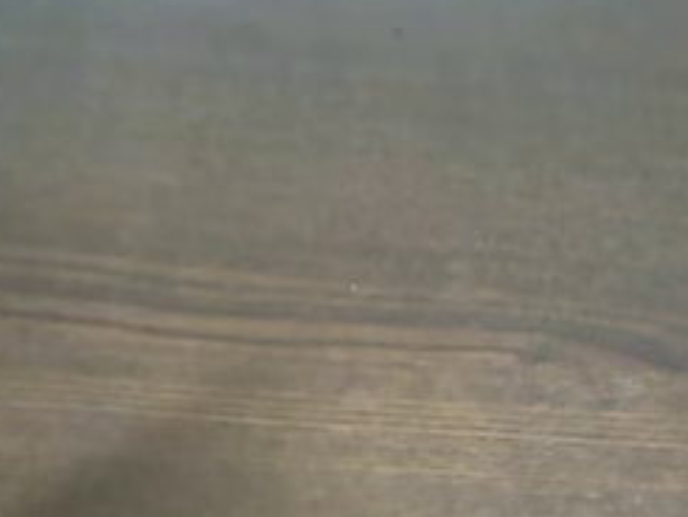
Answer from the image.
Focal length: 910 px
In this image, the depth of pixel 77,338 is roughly 26.7 cm.
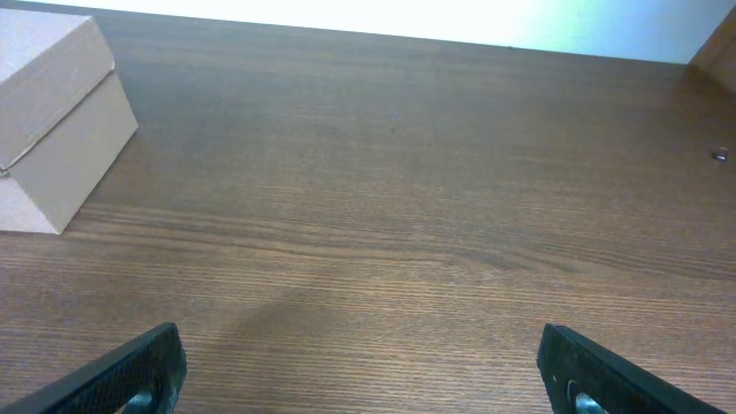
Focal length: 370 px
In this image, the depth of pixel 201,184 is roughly 31.0 cm.
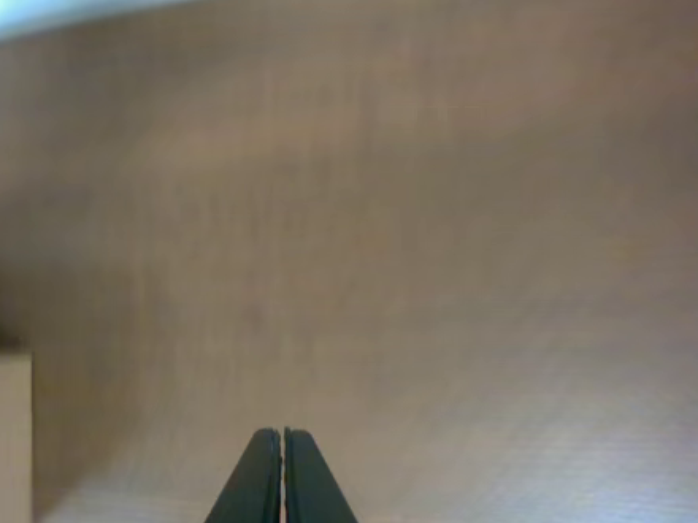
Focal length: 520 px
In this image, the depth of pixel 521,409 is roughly 31.5 cm.
